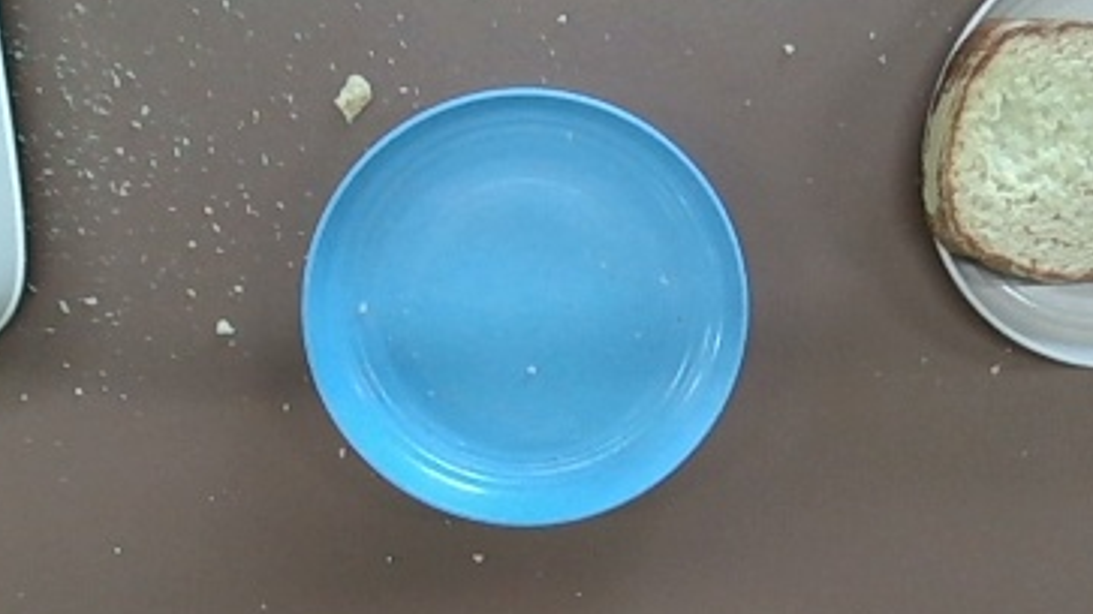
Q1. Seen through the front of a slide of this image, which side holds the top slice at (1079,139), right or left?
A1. right

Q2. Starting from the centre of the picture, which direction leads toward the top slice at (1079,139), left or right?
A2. right

